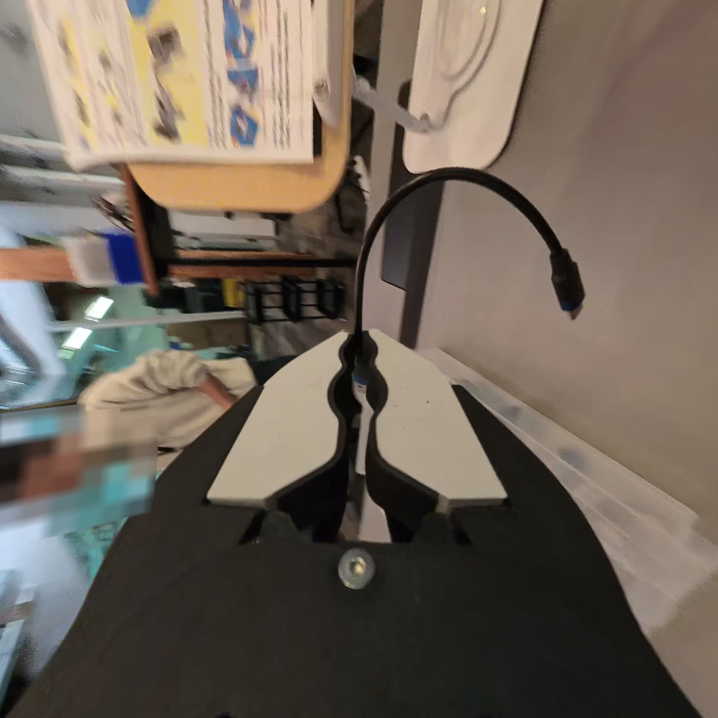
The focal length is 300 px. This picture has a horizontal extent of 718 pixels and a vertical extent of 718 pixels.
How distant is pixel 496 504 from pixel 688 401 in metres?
0.236

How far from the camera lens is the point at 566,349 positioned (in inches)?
10.41

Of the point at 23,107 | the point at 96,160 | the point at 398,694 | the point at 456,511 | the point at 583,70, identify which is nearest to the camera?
the point at 398,694

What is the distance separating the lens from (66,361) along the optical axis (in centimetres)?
337.7

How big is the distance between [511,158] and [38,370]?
4021 millimetres

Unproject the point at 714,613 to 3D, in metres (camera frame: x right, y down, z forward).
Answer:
(0.241, 0.173, 0.204)

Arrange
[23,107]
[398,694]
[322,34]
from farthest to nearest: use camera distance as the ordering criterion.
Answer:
1. [23,107]
2. [322,34]
3. [398,694]

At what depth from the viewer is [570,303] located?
0.161 metres

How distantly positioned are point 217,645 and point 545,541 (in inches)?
2.21

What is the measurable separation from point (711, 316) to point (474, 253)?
19.6 centimetres

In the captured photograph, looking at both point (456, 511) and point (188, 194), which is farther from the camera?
point (188, 194)

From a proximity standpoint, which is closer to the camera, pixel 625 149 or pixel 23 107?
pixel 625 149

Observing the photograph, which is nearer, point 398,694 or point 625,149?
point 398,694

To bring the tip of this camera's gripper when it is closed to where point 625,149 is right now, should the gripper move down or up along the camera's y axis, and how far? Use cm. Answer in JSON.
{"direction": "up", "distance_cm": 13.6}

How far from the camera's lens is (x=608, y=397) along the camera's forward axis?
0.792 feet

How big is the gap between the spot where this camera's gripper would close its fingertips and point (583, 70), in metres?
0.277

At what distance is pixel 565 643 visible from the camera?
41 mm

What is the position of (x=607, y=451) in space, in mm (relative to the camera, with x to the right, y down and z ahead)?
(204, 76, 248)

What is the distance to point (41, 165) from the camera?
297.3cm

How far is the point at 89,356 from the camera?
4.228 meters

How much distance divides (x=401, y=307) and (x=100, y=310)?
18.154 feet

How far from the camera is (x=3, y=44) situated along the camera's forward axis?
102.94 inches

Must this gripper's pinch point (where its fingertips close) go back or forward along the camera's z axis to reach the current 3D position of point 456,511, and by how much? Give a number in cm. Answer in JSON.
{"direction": "back", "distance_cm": 8.1}

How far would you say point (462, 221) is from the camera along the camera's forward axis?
0.343m

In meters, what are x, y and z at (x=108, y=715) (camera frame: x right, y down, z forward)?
(-0.030, 0.043, 0.036)

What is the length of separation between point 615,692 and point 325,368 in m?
0.086

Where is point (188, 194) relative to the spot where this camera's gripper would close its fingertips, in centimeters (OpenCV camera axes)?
(-16.9, -15.2, 15.5)
